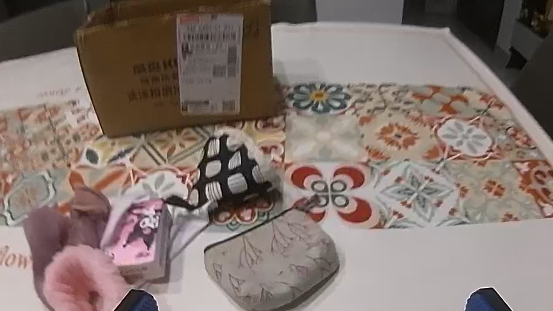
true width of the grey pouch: 9.1 cm
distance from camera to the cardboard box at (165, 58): 38.1 cm
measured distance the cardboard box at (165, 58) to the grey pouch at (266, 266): 26.0 cm
